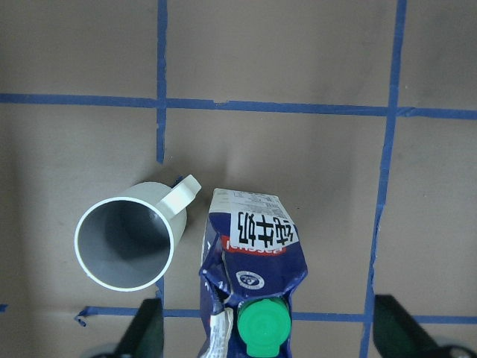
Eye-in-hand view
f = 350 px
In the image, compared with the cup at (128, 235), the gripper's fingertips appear lower.
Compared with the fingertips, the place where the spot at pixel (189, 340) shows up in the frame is lower.
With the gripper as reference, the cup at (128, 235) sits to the left.
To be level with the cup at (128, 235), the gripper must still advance 22 centimetres.
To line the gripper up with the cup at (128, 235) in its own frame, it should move 14 centimetres to the left and 3 centimetres down.
